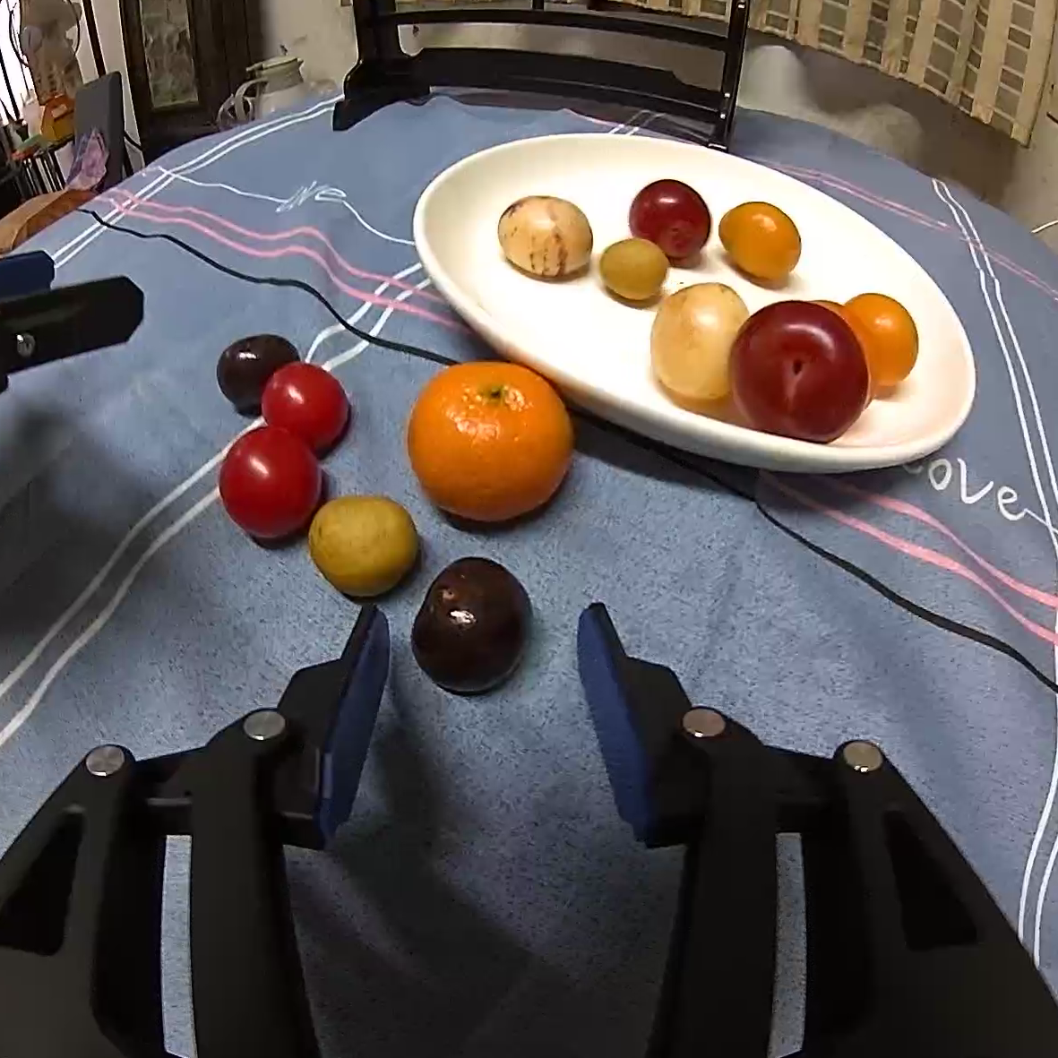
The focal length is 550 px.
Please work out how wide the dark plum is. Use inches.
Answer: 1.0in
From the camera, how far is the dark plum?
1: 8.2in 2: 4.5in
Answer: 2: 4.5in
